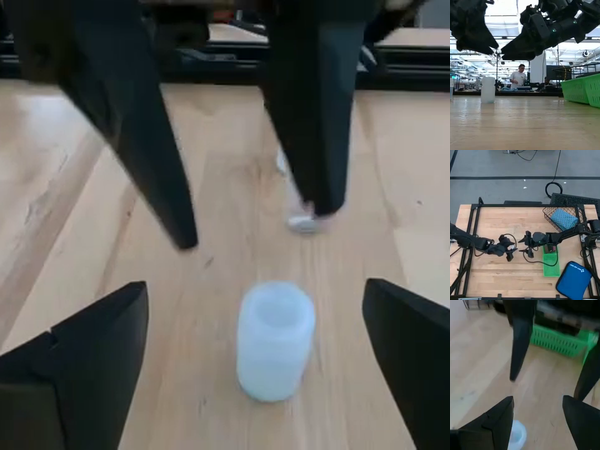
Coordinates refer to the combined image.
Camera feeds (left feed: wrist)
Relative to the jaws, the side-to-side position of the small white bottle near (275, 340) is 0.014 meters to the right.
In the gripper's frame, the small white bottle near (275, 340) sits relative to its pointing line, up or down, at 0.047 meters down.
